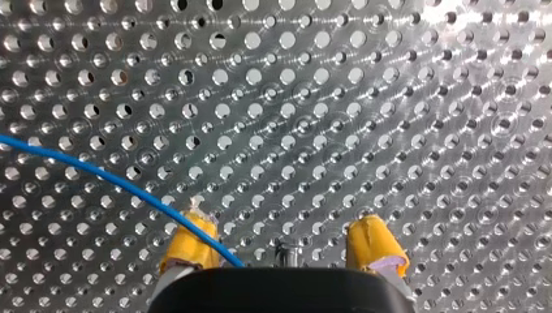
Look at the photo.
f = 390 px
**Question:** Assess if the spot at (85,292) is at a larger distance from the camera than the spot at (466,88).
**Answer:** Yes.

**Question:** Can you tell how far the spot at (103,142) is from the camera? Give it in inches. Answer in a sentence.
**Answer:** Relative to the camera, the spot at (103,142) sits at a depth of 9.9 in.

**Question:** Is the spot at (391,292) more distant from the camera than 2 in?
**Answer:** Yes.

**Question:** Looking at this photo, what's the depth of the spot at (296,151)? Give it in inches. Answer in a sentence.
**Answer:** The distance from the camera to the spot at (296,151) is 9.7 in.

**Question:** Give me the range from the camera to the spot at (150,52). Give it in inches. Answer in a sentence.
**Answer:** The camera's distance to the spot at (150,52) comes out to 9.0 in.

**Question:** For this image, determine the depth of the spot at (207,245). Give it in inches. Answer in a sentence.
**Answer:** The spot at (207,245) has a depth from the camera of 4.6 in.

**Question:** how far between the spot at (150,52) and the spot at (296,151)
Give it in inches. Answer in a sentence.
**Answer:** The distance of the spot at (150,52) from the spot at (296,151) is about 4.1 in.

